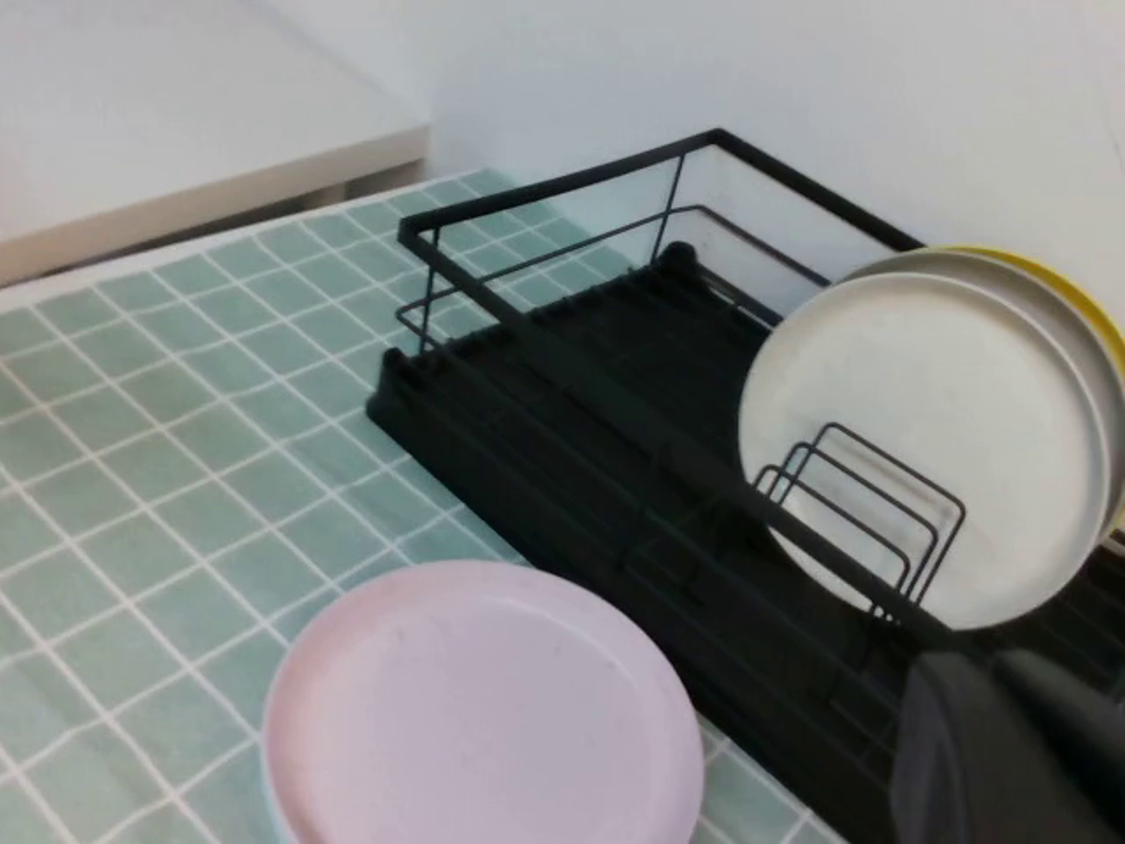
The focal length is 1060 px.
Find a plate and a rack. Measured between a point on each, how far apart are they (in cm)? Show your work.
Plate: at (466, 698), depth ≈ 48.1 cm
Rack: at (665, 526), depth ≈ 55.5 cm
Difference in the image plane ≈ 12.1 cm
Depth difference = 55.5 − 48.1 = 7.4 cm
Total distance = √(difference in the image plane² + depth difference²) = √(12.1² + 7.4²) = 14.2 cm
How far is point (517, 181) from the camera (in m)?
0.912
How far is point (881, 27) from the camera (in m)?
0.661
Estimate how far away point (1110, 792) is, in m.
0.087
